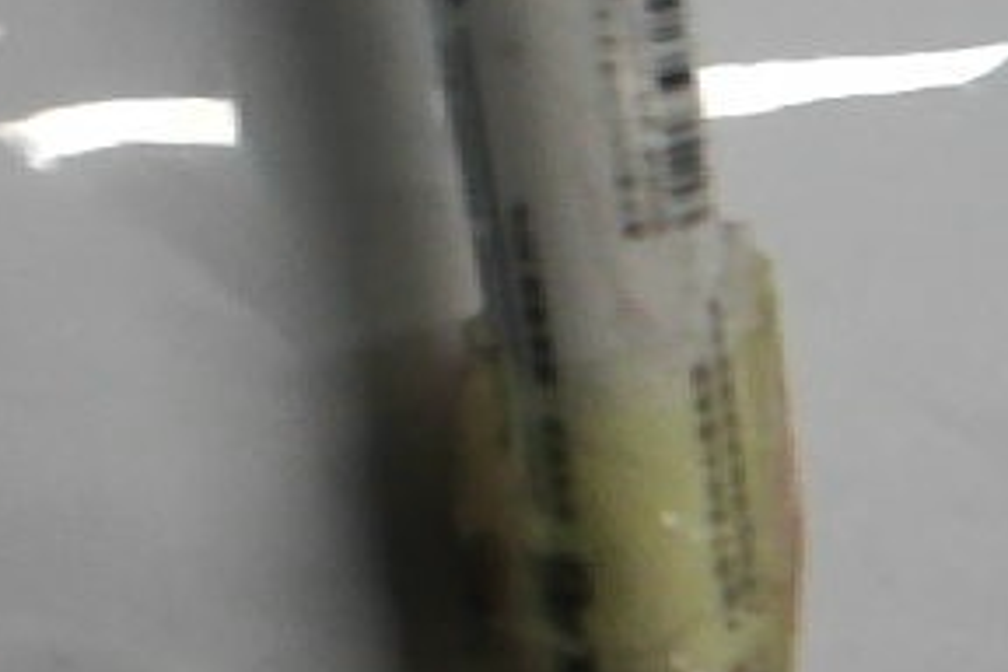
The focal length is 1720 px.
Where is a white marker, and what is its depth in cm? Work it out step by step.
Position in the image: (628, 481)
Edge pixels: (470, 438), (783, 403)
Size in pixels = sqrt((783 - 470)**2 + (438 - 403)**2) = 315 px
Real size ~ 2.2 cm
Depth = focal length * real size / size in pixels = 1720 * 2.2 / 315 = 12.0 cm
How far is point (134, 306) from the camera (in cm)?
11.7
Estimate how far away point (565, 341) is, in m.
0.11
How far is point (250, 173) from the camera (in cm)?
12.0
